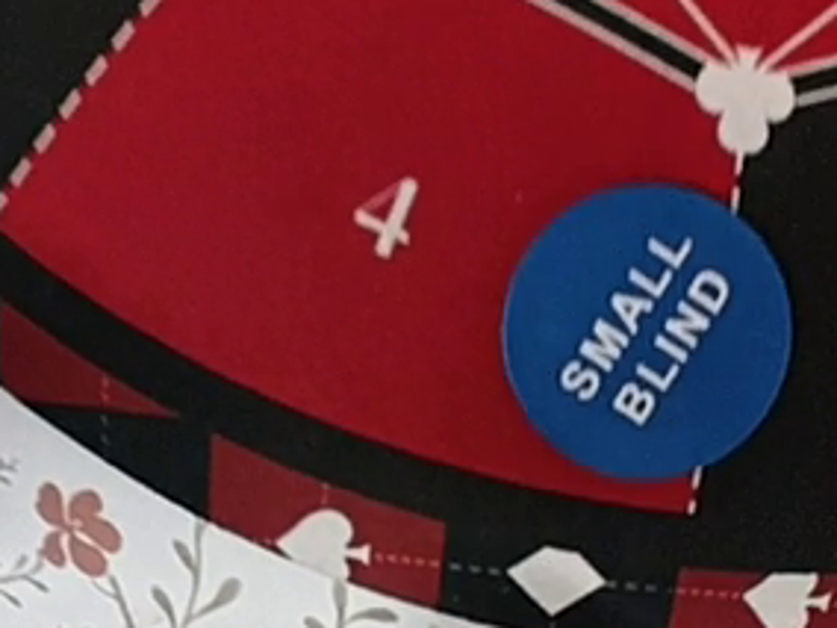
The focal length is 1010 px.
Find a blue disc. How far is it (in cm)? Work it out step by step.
Position in the image: (649, 302)
Opposite edges: (546, 231), (750, 435)
Span in pixels = √((750 - 546)² + (435 - 231)²) = 288 px
True span ≈ 4.8 cm
Depth = focal length × true span / span in pixels = 1010 × 4.8 / 288 = 16.8 cm
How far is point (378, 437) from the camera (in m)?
0.171
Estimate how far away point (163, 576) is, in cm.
18.3
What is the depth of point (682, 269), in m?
0.157
